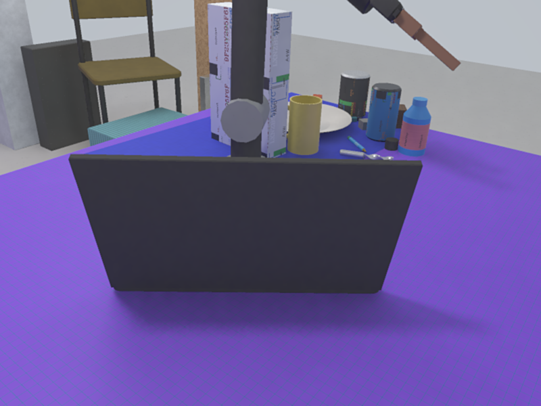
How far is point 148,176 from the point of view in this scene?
19.42 inches

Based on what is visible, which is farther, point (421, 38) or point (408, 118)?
point (408, 118)

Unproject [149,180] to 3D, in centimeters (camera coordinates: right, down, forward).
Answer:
(-12.2, -2.3, 49.7)

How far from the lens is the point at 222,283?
623 millimetres

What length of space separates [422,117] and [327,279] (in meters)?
0.548

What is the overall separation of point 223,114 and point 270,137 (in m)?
0.180

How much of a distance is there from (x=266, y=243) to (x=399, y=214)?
153mm

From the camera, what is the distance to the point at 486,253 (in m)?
0.737

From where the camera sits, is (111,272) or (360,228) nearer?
(360,228)

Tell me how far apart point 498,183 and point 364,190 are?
0.564 meters

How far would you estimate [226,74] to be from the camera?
1.019m

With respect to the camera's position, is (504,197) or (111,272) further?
(504,197)

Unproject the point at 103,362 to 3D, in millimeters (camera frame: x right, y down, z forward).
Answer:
(-179, 170, 527)

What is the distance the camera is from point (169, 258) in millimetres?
586

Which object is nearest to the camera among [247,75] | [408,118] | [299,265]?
[299,265]

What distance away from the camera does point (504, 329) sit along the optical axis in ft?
1.940

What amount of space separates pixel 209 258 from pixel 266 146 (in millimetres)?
461

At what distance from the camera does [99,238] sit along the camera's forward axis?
1.834 feet

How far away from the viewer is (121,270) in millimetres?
601

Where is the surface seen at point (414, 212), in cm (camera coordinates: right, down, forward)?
(24.7, 1.6, 84.4)

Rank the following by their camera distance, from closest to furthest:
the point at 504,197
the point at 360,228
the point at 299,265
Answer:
the point at 360,228, the point at 299,265, the point at 504,197

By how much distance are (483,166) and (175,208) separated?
74.9cm

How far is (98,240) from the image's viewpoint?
56.1 cm
